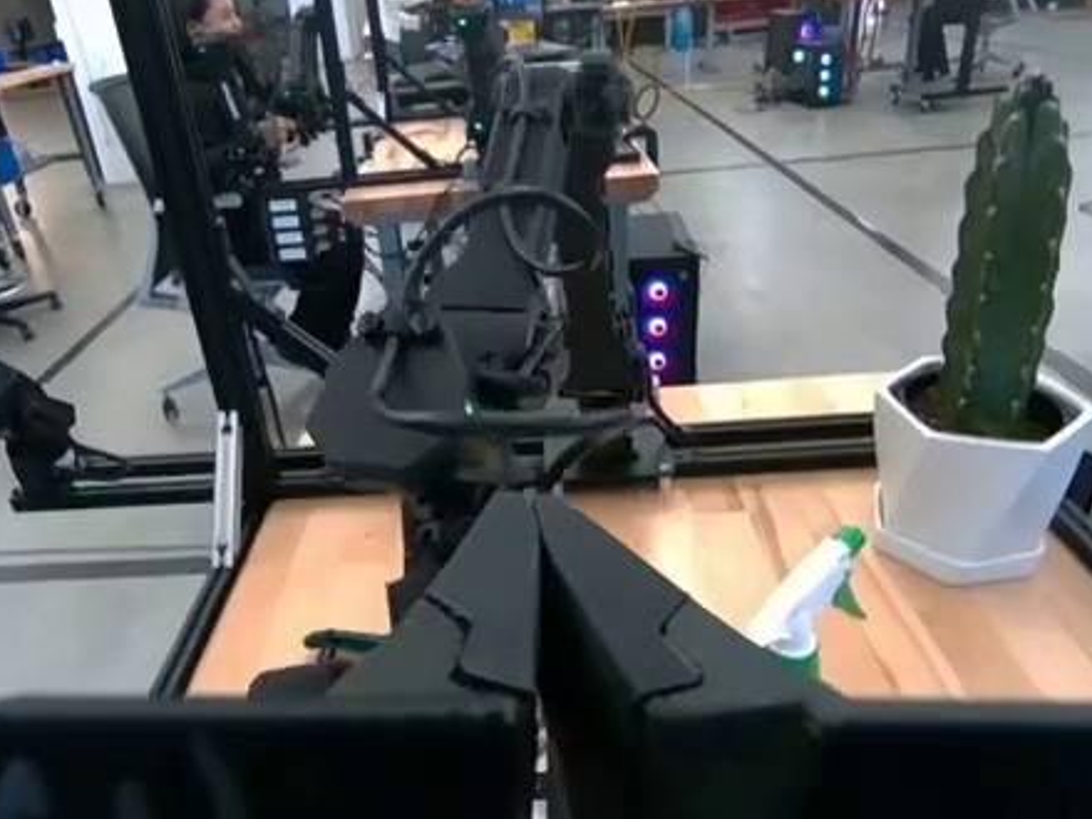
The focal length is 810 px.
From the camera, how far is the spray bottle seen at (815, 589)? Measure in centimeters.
43.1 centimeters
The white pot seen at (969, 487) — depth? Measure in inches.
23.0 inches
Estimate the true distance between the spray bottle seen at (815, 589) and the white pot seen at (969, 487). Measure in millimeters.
240 millimeters
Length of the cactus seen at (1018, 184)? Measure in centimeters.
24.7 centimeters
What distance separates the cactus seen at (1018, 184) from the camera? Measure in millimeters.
518 millimeters
